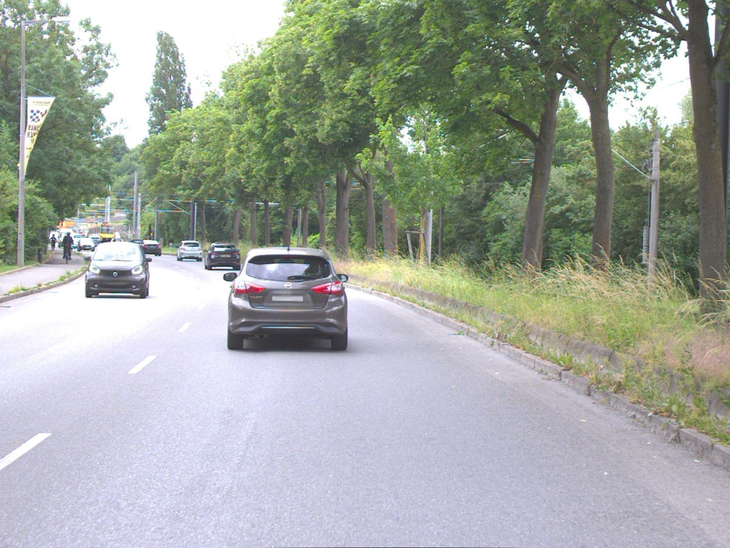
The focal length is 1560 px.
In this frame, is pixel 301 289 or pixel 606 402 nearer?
pixel 606 402

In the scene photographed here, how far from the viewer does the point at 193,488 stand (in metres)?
9.88

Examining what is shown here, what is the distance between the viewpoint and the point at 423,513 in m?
9.10

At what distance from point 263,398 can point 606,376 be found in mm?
3796

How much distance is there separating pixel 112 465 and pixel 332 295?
435 inches

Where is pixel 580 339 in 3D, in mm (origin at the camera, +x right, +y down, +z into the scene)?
(2839, 857, 20553)

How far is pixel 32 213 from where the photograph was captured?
76.1 metres

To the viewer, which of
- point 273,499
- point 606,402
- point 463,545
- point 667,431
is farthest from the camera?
point 606,402

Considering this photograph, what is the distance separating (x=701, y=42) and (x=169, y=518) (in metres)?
15.6

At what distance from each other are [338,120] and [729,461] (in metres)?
51.2

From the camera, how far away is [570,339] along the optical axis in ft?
69.2

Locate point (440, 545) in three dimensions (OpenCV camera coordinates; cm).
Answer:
(39, 141, 815)

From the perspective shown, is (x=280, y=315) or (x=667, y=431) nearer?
(x=667, y=431)

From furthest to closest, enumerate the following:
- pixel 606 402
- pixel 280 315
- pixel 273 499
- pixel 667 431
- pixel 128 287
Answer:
pixel 128 287 > pixel 280 315 > pixel 606 402 > pixel 667 431 > pixel 273 499

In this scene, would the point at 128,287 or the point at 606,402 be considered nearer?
the point at 606,402

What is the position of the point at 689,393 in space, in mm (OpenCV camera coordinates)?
(2929, 1069, 14067)

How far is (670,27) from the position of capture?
23.4 meters

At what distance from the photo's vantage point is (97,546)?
8072mm

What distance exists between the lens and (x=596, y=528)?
8789 millimetres

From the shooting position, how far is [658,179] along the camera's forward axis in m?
72.3

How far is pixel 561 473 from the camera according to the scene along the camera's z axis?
10846 millimetres

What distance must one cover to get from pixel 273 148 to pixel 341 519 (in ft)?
207

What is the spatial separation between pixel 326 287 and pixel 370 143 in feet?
143
